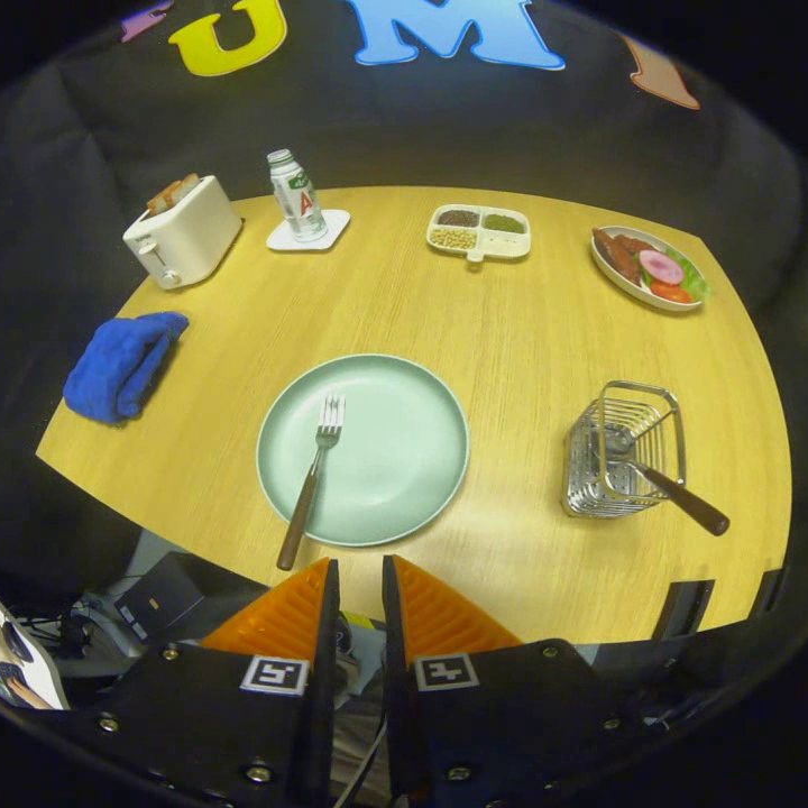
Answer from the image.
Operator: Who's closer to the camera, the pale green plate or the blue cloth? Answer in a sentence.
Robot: The pale green plate is nearer the lens.
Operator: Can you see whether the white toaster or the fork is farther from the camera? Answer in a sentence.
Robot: That's the white toaster.
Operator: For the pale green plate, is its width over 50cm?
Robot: No
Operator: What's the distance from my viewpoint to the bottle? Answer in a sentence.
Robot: Its depth is about 47.8cm.
